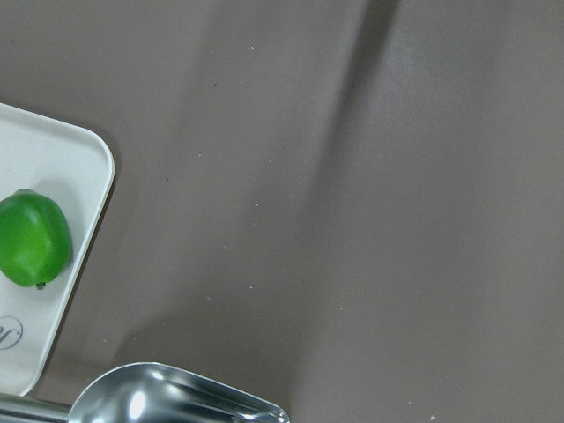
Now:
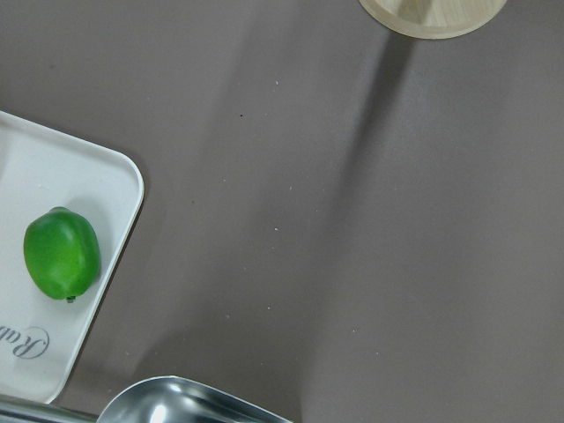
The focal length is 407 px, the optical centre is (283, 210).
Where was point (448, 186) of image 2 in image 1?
[438, 151]
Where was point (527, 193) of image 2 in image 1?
[522, 155]
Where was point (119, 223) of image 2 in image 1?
[90, 204]
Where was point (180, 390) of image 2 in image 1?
[162, 378]
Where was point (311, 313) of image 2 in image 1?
[296, 291]
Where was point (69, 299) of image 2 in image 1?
[38, 285]
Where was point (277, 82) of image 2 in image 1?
[252, 47]
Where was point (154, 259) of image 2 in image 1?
[129, 241]
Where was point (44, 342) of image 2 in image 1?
[18, 331]
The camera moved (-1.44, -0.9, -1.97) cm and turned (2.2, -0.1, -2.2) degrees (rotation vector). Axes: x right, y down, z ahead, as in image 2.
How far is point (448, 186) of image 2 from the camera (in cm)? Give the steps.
In image 1: (438, 151)
Lens distortion: small
With the camera's turn undone = (438, 151) rotated by (-2.2, 0.1, 2.2) degrees = (440, 173)
Parallax in y = 173 - 186 = -13 px
Pixels from centre = 173 - 210 = -37 px
Depth = (focal length × move down - pixels from centre × move ahead) / parallax = (407 × (-0.9) - (-37) × (-1.97)) / (-13) = (-366.3 - 72.89) / (-13) = -439.19 / (-13) = 33.8 cm
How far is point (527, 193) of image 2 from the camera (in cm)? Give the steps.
In image 1: (522, 155)
Lens distortion: small
With the camera's turn undone = (522, 155) rotated by (-2.2, 0.1, 2.2) degrees = (524, 180)
Parallax in y = 180 - 193 = -13 px
Pixels from centre = 180 - 210 = -30 px
Depth = (focal length × move down - pixels from centre × move ahead) / parallax = (407 × (-0.9) - (-30) × (-1.97)) / (-13) = (-366.3 - 59.1) / (-13) = -425.4 / (-13) = 32.7 cm
